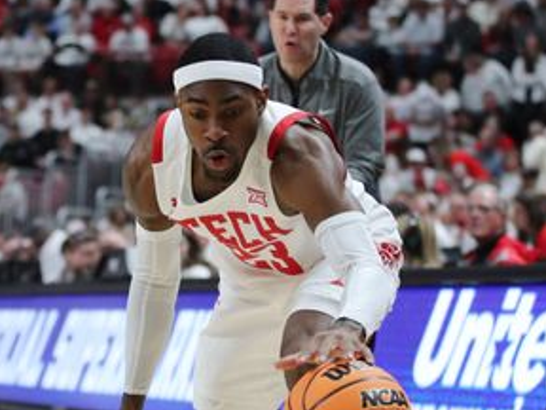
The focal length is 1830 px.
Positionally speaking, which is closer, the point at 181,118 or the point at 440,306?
the point at 181,118

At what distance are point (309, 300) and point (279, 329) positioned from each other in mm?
485

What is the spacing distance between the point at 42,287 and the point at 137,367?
665 centimetres

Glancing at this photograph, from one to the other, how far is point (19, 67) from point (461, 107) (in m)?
6.23

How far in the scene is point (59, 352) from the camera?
1174 cm

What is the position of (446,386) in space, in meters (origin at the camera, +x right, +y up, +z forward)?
(0.78, -0.82, 8.37)

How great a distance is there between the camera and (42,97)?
21647 mm

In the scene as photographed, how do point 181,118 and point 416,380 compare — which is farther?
point 416,380

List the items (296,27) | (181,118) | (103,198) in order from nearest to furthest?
(181,118), (296,27), (103,198)

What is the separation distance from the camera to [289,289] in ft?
18.5

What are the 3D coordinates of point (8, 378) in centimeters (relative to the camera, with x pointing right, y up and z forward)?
(-182, -120, 1248)

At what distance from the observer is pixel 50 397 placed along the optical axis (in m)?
11.7

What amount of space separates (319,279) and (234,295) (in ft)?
1.74

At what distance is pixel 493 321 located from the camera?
820 cm

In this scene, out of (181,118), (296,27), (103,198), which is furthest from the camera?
(103,198)

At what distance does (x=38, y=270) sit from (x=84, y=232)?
1599mm

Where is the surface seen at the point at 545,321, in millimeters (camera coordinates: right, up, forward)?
(1153, -496, 7905)

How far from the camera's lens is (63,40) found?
78.2 feet

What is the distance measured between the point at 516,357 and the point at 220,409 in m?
2.64

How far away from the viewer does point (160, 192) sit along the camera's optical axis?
17.8ft

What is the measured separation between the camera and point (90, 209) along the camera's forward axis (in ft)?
58.6

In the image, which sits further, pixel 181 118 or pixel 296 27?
pixel 296 27

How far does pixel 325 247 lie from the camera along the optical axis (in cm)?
500
